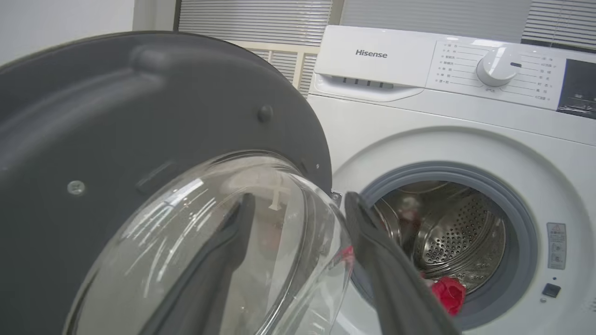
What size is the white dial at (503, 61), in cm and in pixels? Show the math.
Actual size ≈ 6.9 cm
Edges: (483, 82), (515, 50)
Size in pixels = √((515 − 483)² + (82 − 50)²) = 45 px
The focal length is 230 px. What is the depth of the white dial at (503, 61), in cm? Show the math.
Distance from the camera = focal length × actual size / size in pixels = 230 × 6.9 / 45 = 35.3 cm
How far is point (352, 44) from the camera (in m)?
0.41
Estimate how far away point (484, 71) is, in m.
0.34
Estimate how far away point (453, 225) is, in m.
0.71
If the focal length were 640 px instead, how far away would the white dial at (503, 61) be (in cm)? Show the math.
Distance from the camera = focal length × actual size / size in pixels = 640 × 6.9 / 45 = 98.1 cm
